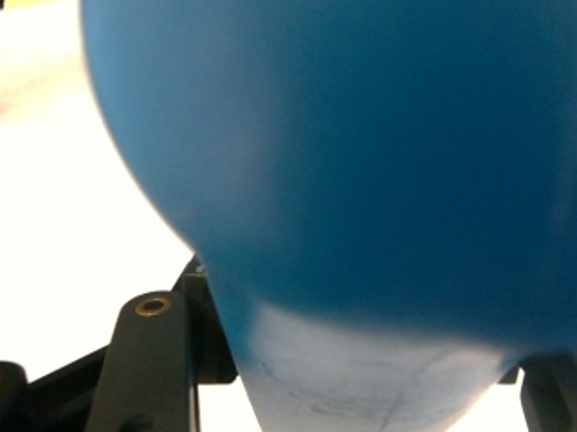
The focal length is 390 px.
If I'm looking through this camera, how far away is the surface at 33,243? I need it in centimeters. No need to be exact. It's about 28 cm away.
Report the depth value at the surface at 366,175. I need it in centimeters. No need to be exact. About 4 cm from the camera.
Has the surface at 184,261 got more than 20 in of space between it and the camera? No.
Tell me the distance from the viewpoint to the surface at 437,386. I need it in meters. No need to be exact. Close to 0.06 m.
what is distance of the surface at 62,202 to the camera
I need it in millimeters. Depth: 304 mm.
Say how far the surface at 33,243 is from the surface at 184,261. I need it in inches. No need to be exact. About 4 in apart.
